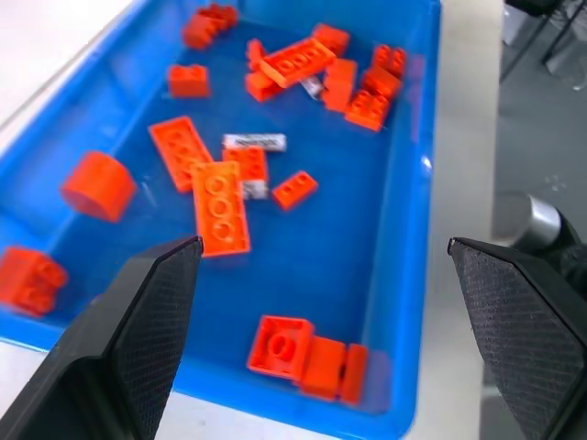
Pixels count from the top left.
Please verify whether the lens is less than 30cm from the point at (288, 375).
Yes

Less than 3.5cm from the camera: is that where the point at (125, 392) is?
No

How far is the point at (167, 317) from me, looking through this camera in cm? Use a full sentence.
Relative to the camera, the point at (167, 317) sits at a depth of 7.5cm.

